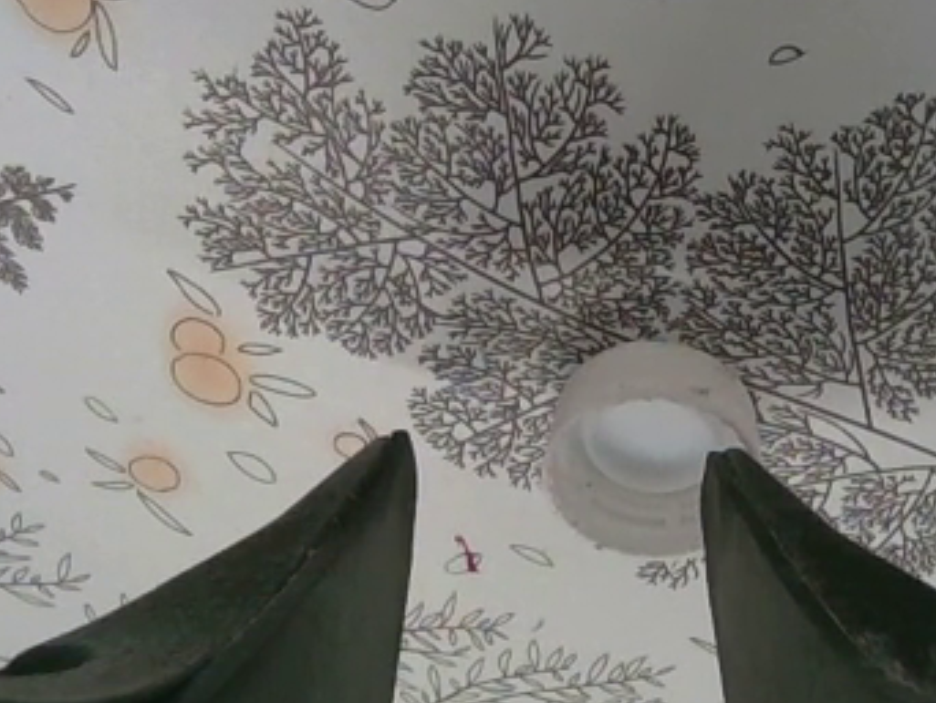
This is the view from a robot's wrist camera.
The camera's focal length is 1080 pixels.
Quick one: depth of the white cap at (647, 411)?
16.0 cm.
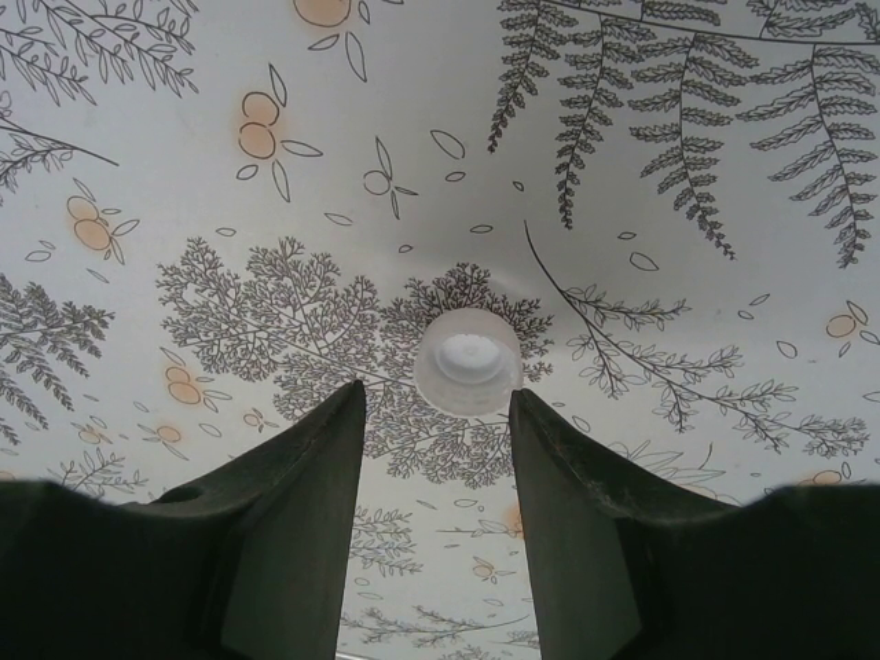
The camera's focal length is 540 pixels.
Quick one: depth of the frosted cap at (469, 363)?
16.2 cm.
